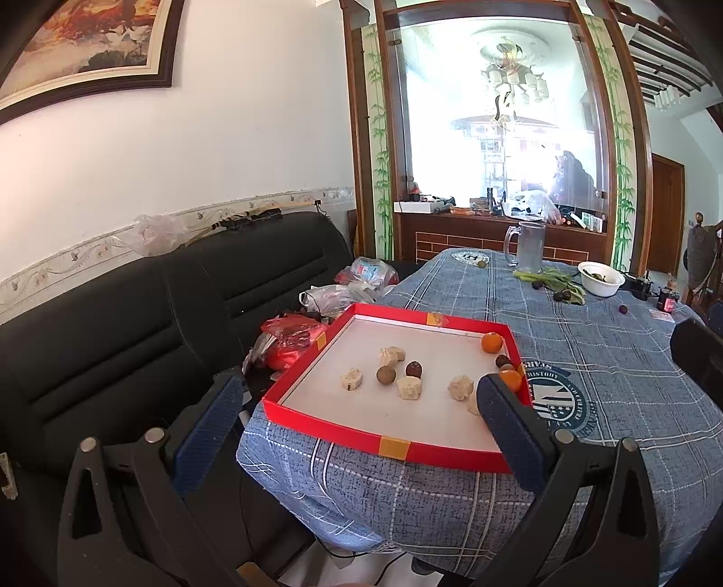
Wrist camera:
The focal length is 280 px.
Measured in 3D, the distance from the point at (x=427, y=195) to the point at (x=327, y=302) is 958 millimeters.
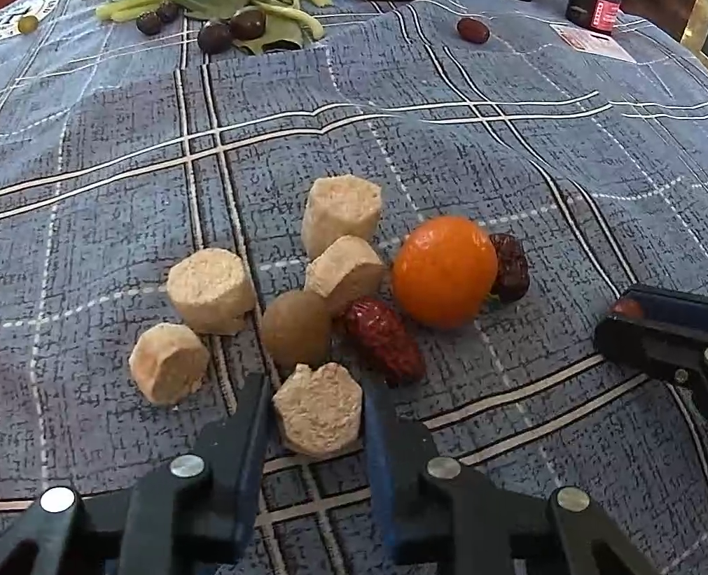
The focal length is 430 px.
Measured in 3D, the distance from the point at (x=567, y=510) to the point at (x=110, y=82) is 301 millimeters.
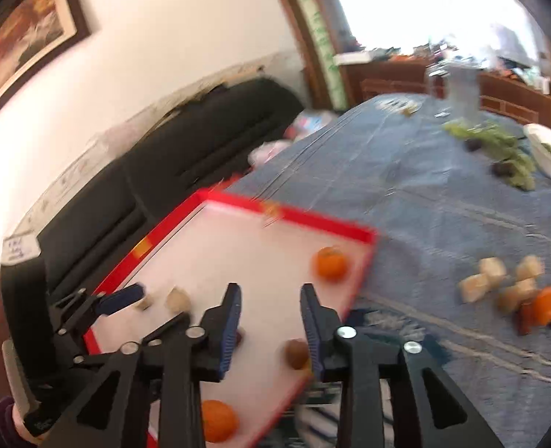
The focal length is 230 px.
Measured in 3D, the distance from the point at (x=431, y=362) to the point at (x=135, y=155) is 1033 millimeters.
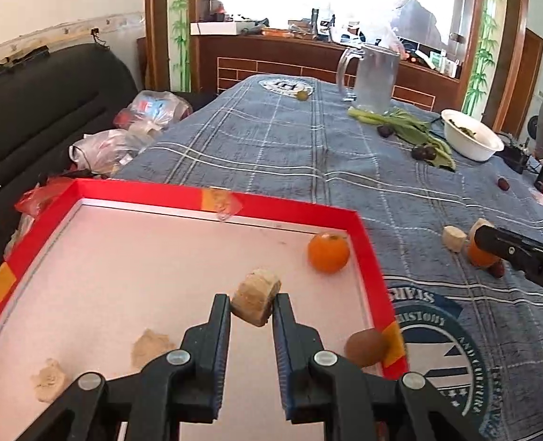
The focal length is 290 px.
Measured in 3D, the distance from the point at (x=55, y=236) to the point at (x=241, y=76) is 1173 millimeters.
